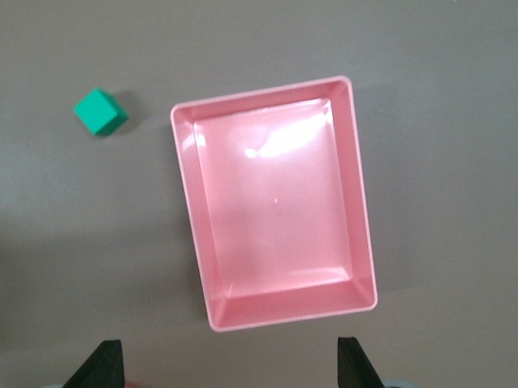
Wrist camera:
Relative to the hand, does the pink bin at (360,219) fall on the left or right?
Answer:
Right.
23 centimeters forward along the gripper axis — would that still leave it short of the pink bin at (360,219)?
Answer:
Yes.
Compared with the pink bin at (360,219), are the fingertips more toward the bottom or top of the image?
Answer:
Bottom.
